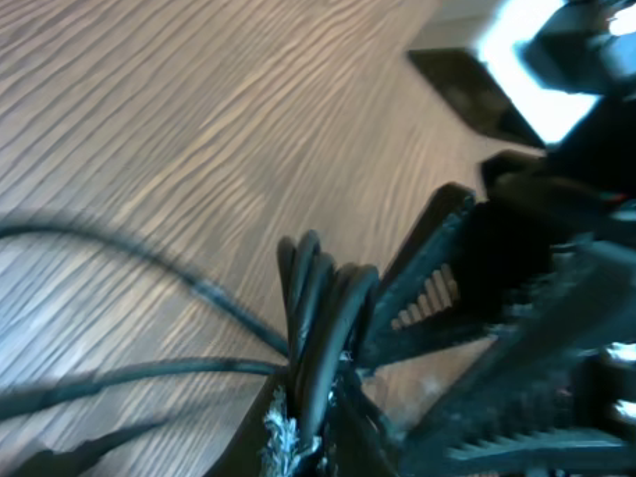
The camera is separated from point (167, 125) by 31.5 centimeters.
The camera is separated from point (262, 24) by 42.0 centimeters.
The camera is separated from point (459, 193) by 16.6 centimeters.
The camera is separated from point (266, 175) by 35.3 centimeters.
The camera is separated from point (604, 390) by 12.2 centimeters.
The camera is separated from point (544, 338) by 11.1 centimeters.
